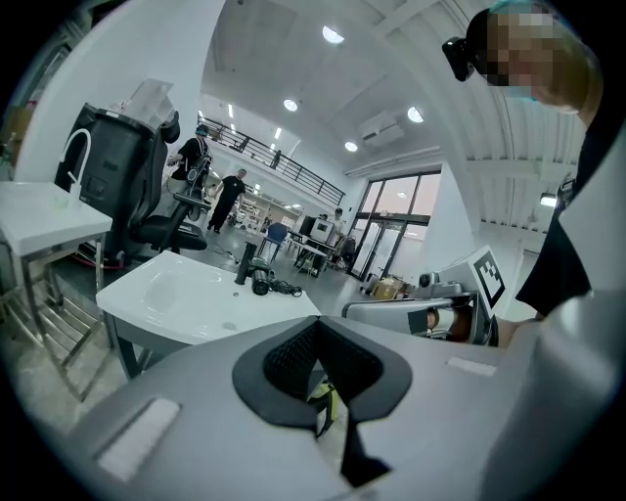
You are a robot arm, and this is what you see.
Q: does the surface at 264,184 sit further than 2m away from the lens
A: yes
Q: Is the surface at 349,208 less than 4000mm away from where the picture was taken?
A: no
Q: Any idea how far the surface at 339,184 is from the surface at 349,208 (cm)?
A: 128.5
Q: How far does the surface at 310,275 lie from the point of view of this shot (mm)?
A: 3197
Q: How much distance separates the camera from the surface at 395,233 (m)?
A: 4.387
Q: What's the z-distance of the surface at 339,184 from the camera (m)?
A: 6.322
